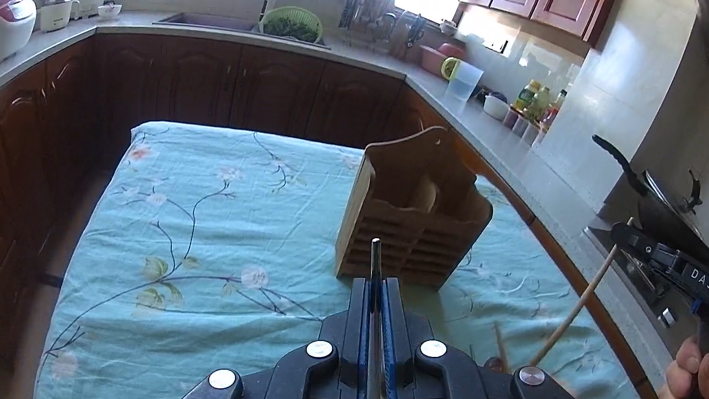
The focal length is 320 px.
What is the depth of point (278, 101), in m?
1.30
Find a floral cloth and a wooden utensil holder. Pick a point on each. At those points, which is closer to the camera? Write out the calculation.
Floral cloth: pixel (200, 267), depth ≈ 32.2 cm
Wooden utensil holder: pixel (414, 197), depth ≈ 38.3 cm
Depths: 32.2 < 38.3
Closer: floral cloth
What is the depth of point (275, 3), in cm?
144.8
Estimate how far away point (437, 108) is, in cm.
111.6
